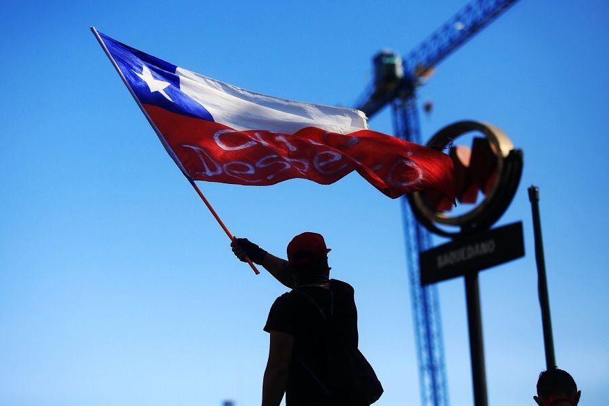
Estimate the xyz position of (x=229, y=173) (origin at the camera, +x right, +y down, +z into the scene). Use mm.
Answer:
(-591, -230, 6383)

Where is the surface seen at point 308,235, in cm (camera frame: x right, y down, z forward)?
(3, 19, 473)

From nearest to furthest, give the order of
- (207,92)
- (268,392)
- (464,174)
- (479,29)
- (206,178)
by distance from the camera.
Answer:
1. (268,392)
2. (206,178)
3. (207,92)
4. (464,174)
5. (479,29)

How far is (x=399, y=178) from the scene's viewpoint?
654 centimetres

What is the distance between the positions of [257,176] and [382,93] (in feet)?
179

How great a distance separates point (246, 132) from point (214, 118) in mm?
325

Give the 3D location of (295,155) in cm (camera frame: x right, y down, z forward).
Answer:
(-8, -39, 677)

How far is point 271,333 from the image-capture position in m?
4.46

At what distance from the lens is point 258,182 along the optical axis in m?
6.38

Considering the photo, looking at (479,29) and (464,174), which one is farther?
(479,29)

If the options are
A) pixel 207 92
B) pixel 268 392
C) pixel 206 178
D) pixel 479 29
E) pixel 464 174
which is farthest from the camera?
pixel 479 29

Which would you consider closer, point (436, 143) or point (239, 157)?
point (239, 157)

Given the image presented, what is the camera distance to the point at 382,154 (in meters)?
6.70

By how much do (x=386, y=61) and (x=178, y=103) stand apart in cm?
5555

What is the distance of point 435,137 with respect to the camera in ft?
57.7

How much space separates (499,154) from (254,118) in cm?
995

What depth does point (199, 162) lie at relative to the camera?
253 inches

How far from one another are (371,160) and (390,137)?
0.33 meters

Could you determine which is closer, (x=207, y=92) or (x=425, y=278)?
(x=207, y=92)

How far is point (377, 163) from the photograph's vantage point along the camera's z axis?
668 cm

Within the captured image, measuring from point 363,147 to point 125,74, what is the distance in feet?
7.09

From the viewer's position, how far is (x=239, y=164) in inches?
256

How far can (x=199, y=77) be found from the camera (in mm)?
7523
